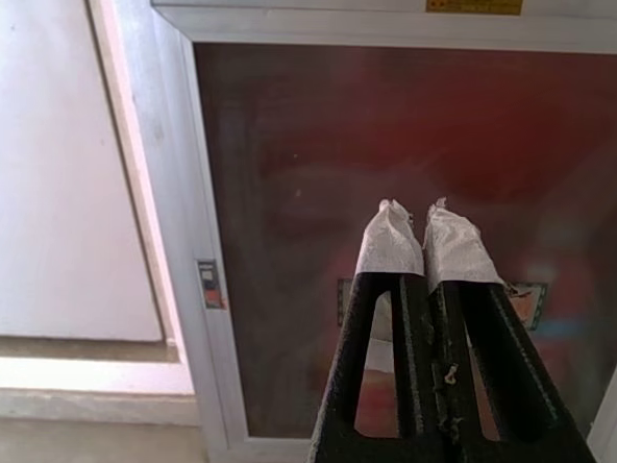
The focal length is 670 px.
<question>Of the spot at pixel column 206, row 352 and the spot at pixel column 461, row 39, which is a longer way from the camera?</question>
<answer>The spot at pixel column 206, row 352</answer>
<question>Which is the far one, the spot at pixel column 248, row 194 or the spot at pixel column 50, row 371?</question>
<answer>The spot at pixel column 50, row 371</answer>
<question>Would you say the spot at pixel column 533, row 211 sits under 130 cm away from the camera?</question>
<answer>Yes</answer>
